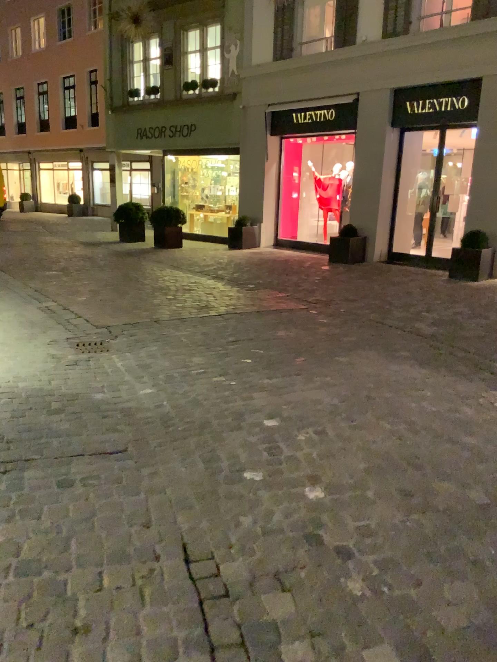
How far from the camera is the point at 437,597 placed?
1795 mm

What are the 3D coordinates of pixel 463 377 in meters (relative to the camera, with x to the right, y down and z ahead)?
(1.58, 0.39, 4.00)

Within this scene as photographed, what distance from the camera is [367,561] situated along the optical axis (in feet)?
6.46

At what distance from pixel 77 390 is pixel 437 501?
7.36 ft

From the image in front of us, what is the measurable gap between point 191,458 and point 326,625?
1.18 meters

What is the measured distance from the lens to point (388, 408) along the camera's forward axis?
335cm

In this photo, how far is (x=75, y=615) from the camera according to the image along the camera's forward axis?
168 centimetres

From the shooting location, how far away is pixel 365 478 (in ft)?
8.28

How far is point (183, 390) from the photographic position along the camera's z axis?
3572mm

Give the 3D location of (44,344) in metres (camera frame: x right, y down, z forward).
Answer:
(-1.66, 0.17, 4.46)

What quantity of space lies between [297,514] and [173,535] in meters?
0.51

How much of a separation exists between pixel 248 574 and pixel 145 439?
1.14 meters

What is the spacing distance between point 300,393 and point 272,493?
1228 mm

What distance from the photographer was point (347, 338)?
4914 millimetres

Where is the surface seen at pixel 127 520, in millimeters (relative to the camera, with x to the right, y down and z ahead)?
(-481, 782, 2178)

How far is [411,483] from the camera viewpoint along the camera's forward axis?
8.18 feet

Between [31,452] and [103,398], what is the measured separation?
773 mm

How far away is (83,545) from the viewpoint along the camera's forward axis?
200 cm
